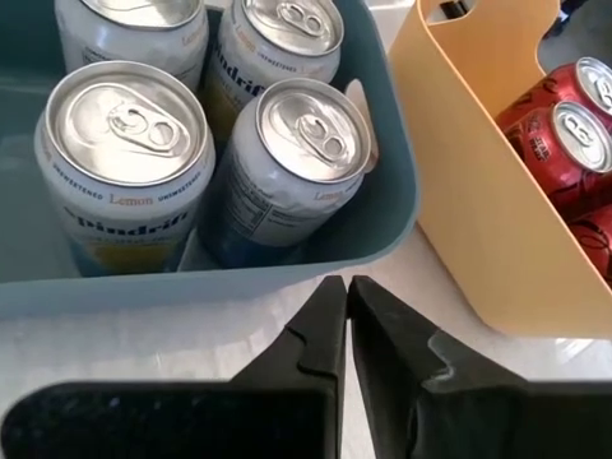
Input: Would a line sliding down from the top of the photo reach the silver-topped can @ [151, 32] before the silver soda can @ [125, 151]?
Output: yes
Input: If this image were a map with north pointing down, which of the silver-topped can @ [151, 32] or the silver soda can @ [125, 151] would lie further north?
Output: the silver soda can
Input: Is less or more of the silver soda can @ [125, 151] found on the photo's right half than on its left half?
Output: less
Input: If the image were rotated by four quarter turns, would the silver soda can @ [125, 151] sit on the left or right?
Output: left
